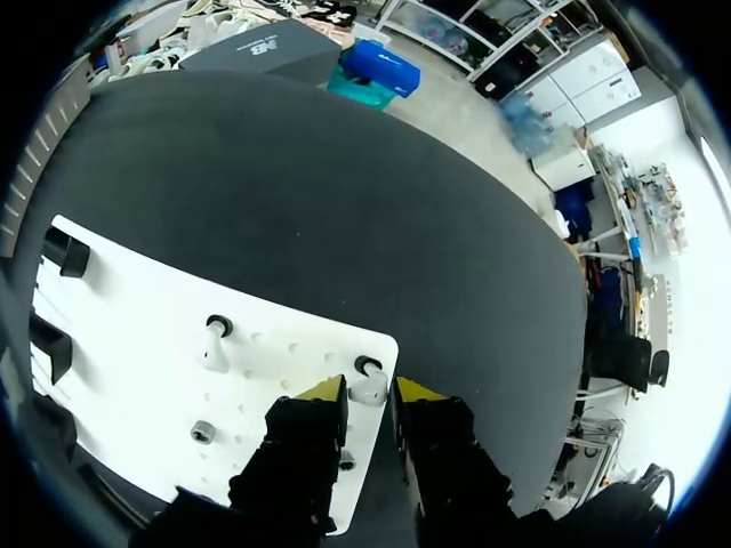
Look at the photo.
Query: What's the range from the camera to the white earbud seen at (369, 387)?
[A] 9 cm
[B] 19 cm
Result: A
Query: how about the surface at (377, 433), is it farther than 20 cm from the camera
[A] Yes
[B] No
Result: B
Query: Estimate the extra distance from the camera to the surface at (547, 323) compared with the surface at (193, 422).
[A] 3 cm
[B] 1 cm
[C] 14 cm
[D] 6 cm
Result: C
Query: Determine whether the surface at (337, 176) or the surface at (166, 301) is closer to the camera.
[A] the surface at (337, 176)
[B] the surface at (166, 301)
Result: B
Query: What's the depth of the surface at (414, 106) in this frame?
[A] 63 cm
[B] 130 cm
Result: B
